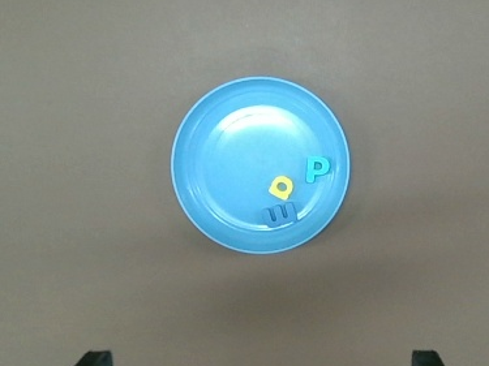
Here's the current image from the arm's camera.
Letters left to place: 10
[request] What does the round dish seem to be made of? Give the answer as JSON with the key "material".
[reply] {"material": "plastic"}
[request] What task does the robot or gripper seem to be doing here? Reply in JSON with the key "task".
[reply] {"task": "picking up or placing small toy letters on a plate"}
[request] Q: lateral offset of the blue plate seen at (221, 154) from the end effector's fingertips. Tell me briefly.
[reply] 7.6 cm to the left, approximately.
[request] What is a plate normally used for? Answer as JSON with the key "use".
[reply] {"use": "holding or serving food"}
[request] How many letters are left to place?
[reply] 10 letters
